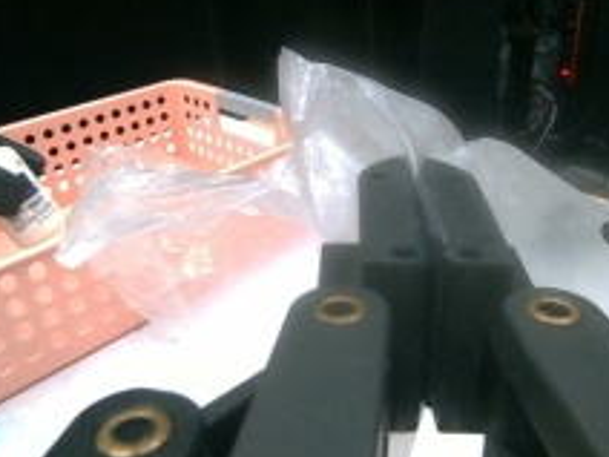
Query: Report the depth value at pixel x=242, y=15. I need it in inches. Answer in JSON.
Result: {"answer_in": 60.9}
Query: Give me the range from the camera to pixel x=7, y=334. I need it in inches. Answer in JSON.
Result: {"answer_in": 13.4}
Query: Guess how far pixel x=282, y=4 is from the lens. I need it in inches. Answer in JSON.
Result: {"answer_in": 59.7}
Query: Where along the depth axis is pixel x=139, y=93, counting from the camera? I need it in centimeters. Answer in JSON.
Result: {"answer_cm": 56.2}
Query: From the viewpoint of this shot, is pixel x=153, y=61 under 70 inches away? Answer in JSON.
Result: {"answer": true}
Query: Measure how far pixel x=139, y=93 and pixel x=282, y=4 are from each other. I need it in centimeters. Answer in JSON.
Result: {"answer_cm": 105.2}
